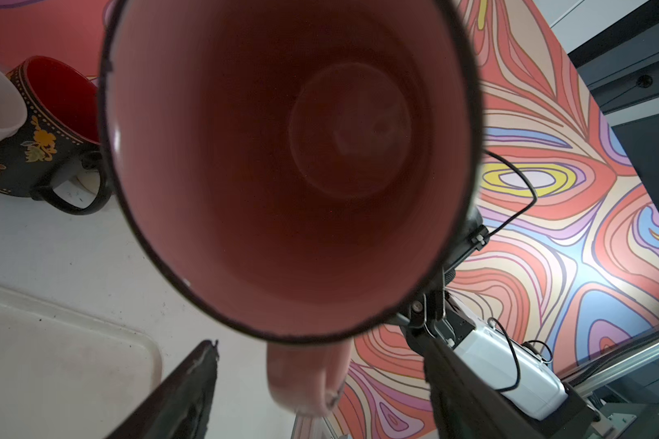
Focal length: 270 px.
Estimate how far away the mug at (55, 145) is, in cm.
29.2
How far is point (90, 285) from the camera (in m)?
0.33
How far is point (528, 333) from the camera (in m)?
0.67
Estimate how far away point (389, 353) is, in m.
0.70
